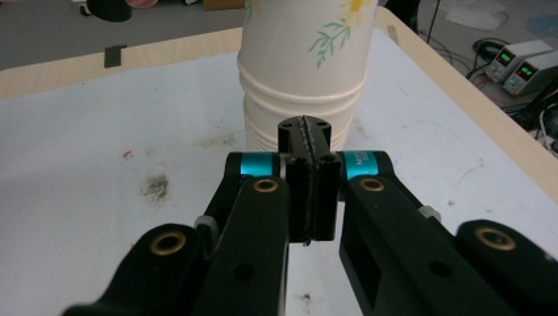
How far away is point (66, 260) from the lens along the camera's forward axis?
0.709ft

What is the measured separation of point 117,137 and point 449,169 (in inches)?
12.91

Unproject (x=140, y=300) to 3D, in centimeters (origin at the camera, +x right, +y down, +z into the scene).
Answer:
(-2.2, 2.3, 4.6)

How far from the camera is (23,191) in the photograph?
24.8 centimetres

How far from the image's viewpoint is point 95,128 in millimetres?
291

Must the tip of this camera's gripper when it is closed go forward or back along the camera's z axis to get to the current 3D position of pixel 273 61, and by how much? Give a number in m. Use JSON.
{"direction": "forward", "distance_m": 0.020}

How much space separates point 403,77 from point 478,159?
13.3 centimetres

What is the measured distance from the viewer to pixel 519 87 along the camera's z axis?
1.22 meters

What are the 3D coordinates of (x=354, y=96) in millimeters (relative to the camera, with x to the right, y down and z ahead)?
(41, -32, 153)

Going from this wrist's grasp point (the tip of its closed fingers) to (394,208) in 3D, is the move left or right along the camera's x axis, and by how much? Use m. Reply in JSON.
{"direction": "right", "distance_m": 0.018}

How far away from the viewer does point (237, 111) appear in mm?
311

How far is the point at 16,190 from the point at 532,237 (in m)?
0.44

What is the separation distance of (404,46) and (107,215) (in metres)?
0.43

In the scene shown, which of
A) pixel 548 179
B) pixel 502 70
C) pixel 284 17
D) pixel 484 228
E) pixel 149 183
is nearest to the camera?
pixel 484 228

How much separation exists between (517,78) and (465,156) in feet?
4.24

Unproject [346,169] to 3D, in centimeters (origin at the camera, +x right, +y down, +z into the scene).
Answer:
(2.1, 0.4, 9.0)

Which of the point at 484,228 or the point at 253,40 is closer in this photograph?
the point at 484,228

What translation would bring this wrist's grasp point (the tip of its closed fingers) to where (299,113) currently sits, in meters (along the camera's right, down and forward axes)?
(0.002, -0.029, 0.035)

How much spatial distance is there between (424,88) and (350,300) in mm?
262

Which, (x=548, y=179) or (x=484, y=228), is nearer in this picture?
(x=484, y=228)

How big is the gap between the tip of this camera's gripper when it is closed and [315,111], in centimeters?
4.7

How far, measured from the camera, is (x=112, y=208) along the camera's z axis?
0.791 feet

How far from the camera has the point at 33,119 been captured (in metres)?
0.30

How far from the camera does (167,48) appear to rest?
400 millimetres

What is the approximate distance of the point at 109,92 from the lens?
1.056 feet

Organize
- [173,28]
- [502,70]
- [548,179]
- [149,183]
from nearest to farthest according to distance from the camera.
[149,183], [548,179], [502,70], [173,28]

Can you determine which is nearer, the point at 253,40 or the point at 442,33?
the point at 253,40
